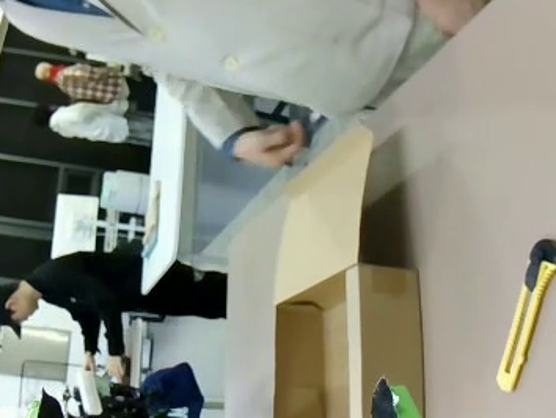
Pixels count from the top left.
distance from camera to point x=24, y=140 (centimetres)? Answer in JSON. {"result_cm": 621.4}
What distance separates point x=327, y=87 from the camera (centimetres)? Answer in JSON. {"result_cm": 85.2}
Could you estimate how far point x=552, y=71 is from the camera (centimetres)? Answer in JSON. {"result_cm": 50.8}
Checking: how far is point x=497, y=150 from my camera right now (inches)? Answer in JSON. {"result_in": 22.8}
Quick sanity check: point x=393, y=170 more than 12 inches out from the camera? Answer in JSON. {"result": true}
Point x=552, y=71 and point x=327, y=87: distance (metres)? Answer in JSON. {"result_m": 0.397}
